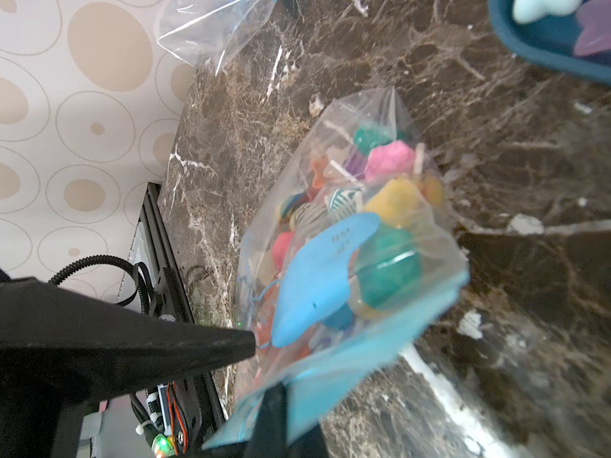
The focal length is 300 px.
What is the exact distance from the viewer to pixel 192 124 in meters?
0.383

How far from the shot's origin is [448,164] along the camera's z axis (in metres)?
0.131

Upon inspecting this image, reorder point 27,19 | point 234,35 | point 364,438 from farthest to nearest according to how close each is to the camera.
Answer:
point 27,19 → point 234,35 → point 364,438

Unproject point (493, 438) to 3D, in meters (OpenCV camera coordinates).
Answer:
(0.065, 0.068, 0.109)

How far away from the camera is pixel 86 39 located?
37.8cm

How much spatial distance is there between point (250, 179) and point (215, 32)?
4.90 inches

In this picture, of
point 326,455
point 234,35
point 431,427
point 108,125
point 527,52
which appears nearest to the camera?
point 326,455

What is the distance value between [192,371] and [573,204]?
145 millimetres

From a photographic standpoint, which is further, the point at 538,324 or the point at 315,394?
the point at 538,324

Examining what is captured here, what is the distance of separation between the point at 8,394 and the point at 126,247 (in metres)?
0.538

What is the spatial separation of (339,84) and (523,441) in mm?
178

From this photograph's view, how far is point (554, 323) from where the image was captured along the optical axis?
0.331 ft

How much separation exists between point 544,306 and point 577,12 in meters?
0.088

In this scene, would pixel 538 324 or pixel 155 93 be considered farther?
pixel 155 93

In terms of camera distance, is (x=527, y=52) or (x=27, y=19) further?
(x=27, y=19)

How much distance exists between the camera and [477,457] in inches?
4.40

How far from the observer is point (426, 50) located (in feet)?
0.475

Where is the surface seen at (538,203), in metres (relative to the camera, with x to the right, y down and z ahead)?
(0.079, -0.008, 0.107)

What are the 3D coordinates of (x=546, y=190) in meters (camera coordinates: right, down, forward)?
(0.081, -0.012, 0.106)

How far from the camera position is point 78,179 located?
45.5 centimetres

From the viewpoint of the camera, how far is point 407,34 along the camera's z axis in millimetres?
154

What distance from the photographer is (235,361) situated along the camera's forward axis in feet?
0.386

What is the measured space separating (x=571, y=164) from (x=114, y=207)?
1.935 feet
